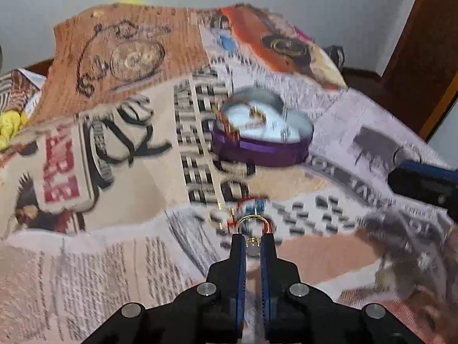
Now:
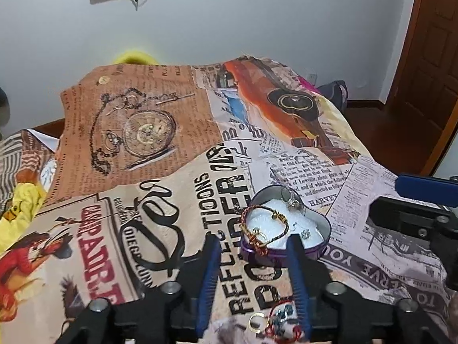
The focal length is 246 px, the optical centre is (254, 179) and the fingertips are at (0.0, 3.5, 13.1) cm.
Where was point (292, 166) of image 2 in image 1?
[277, 83]
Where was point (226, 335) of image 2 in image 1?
[179, 225]
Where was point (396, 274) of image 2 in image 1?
[385, 196]
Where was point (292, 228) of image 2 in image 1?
[270, 126]
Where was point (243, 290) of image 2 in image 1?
[208, 181]
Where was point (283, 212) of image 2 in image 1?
[262, 109]
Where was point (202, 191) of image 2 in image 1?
[180, 94]
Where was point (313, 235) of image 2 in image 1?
[293, 135]
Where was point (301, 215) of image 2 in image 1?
[281, 118]
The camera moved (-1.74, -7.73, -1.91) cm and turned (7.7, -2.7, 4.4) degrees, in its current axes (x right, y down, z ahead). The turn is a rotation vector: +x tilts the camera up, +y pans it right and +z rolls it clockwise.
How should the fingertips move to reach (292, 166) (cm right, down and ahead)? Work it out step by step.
Match in image 1: (277, 83)
Lens distortion: too large to triangulate
Estimated depth: about 38.1 cm
Right of the camera = (x - centre x) * depth / focal length = (292 - 254) * 38.1 / 246 = 5.9 cm
Down from the camera = (y - centre y) * depth / focal length = (166 - 179) * 38.1 / 246 = -2.0 cm
From the fingertips = (right, down, depth) - fingertips = (5.9, -2.0, 38.1) - (0.0, 3.5, 13.1) = (5.9, -5.5, 25.0) cm
Between the fingers? no
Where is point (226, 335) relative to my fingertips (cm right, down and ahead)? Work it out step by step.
Match in image 1: (179, 225)
Lens distortion: too large to triangulate
Estimated depth: about 18.1 cm
Right of the camera: about -2.4 cm
Down from the camera: about 13.4 cm
From the fingertips = (right, down, depth) - fingertips = (-2.4, 13.4, 18.1) - (0.0, 3.5, 13.1) = (-2.4, 9.9, 5.0) cm
Between the fingers? no
